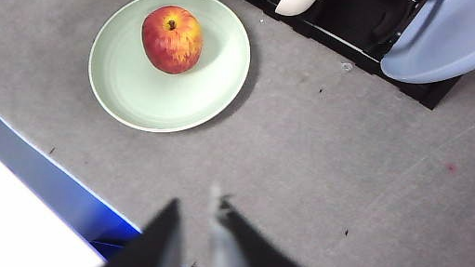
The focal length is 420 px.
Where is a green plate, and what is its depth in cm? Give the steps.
Location: (148, 99)
Edge pixels: (89, 61), (249, 61)
Span in the image = 249 - 89 = 160 px
Physical span ≈ 19.8 cm
Depth = focal length * physical span / span in the image = 420 * 19.8 / 160 = 52.0 cm
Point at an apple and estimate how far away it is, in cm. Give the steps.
Location: (172, 35)
Edge pixels: (172, 6), (172, 73)
Span in the image = 73 - 6 = 67 px
Physical span ≈ 7.7 cm
Depth = focal length * physical span / span in the image = 420 * 7.7 / 67 = 48.3 cm
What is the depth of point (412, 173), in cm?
45.1
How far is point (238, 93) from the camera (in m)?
0.51
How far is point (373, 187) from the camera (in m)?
0.45
